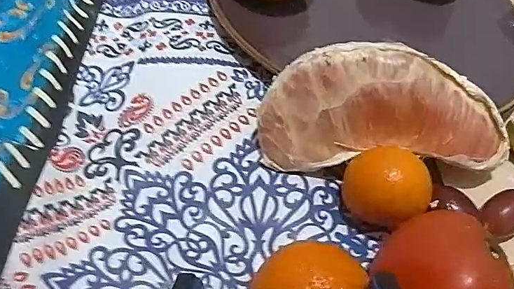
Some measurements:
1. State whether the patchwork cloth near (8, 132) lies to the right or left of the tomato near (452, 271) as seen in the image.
left
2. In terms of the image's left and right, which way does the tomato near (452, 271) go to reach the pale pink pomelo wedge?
left
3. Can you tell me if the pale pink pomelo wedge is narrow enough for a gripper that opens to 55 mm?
yep
